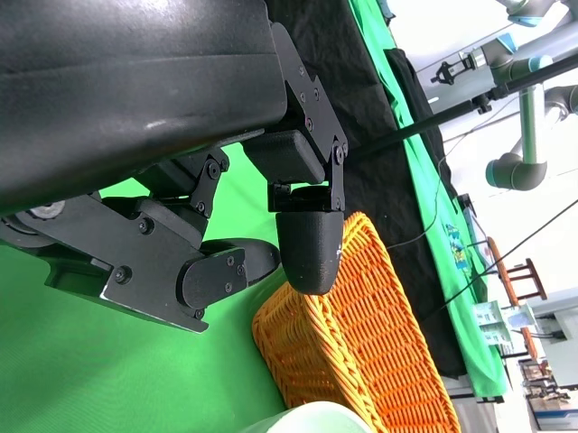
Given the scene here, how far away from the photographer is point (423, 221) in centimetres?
81.3

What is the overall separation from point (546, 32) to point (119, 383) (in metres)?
1.653

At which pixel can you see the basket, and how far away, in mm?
[361,343], 403 mm

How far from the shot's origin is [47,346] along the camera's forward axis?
17.0 centimetres

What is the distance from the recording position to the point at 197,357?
0.240m

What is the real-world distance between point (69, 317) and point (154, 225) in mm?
136

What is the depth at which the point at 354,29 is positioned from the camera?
76.1cm

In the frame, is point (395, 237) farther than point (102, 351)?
Yes

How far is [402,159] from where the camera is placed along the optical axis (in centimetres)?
80.2

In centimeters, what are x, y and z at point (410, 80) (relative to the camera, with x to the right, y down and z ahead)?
(34.8, -41.0, 106.2)

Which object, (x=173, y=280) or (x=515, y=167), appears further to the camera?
(x=515, y=167)

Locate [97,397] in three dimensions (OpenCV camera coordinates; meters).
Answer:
(-0.101, 0.093, 0.181)

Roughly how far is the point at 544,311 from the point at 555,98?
0.795 m

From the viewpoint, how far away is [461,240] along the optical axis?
3.285 feet

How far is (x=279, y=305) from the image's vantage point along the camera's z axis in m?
0.270

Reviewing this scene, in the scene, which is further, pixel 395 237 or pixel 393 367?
pixel 395 237

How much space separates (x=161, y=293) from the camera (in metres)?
0.089

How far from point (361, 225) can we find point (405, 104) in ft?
2.040
